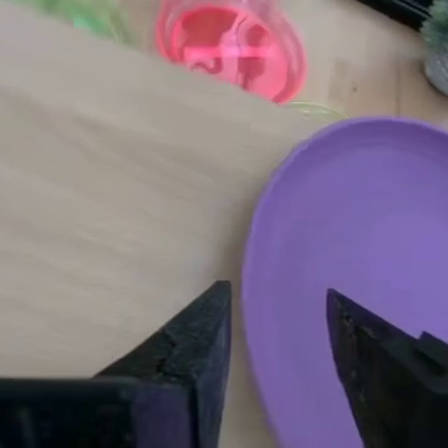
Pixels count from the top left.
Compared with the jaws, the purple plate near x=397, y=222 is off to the right.
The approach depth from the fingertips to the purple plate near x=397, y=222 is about 4.1 in.
